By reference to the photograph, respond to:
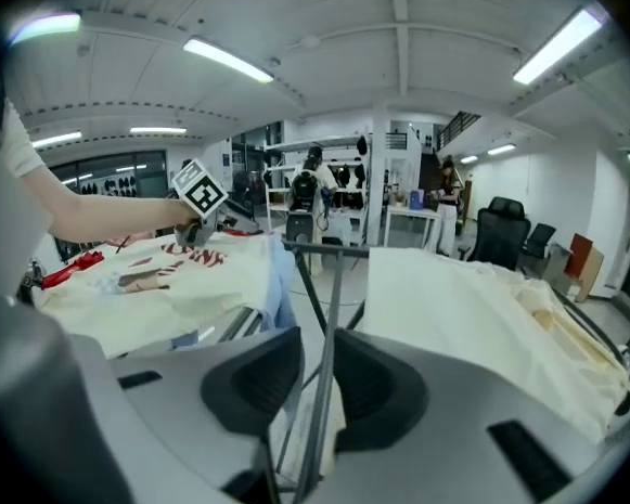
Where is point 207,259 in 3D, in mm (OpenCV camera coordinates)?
(-216, 16, 297)

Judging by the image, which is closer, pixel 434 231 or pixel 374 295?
pixel 374 295

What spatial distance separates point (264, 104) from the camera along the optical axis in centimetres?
268.1

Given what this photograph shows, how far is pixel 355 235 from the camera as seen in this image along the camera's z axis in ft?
9.277

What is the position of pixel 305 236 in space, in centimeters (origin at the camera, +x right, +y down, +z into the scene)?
(-10.6, -16.4, 175.6)

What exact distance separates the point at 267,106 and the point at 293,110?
24.36 inches

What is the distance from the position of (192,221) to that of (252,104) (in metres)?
3.990

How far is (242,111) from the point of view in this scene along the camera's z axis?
9.396 feet

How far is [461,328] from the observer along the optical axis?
0.154 m

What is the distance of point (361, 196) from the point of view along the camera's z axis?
2.424 m

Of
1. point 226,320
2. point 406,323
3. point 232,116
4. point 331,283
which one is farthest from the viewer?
point 232,116

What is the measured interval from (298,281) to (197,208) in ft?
5.662

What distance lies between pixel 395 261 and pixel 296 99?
3.693m

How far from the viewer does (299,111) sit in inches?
109.27

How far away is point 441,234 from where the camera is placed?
7.554 feet

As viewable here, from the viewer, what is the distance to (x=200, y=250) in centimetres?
32.0

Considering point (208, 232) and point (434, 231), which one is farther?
point (434, 231)

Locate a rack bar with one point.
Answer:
[322,322]
